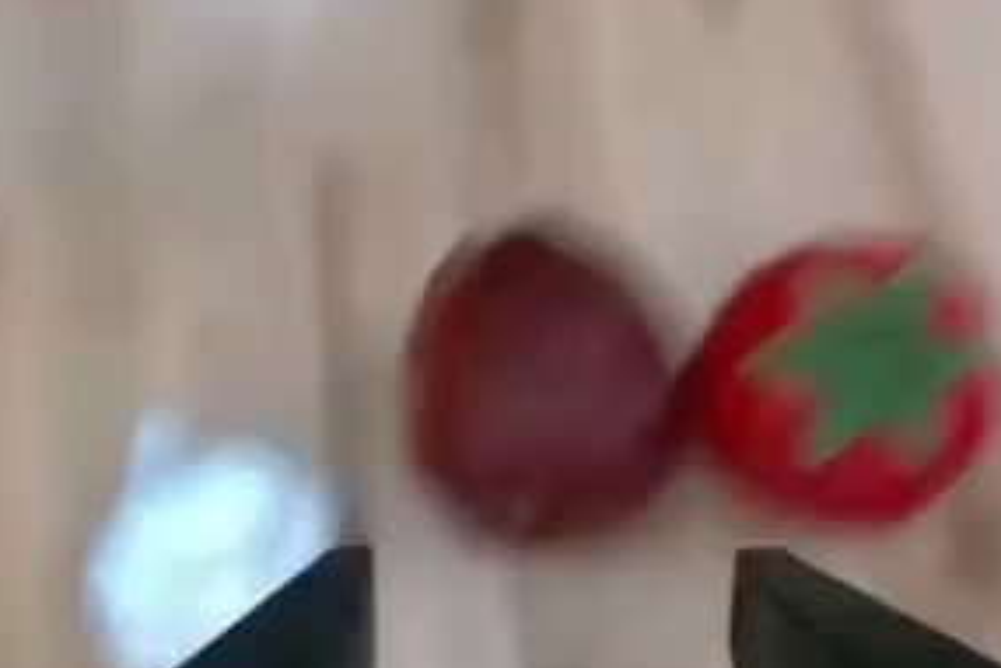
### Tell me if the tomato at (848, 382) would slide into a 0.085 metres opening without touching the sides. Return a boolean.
True

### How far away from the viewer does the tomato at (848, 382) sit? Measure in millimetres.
237

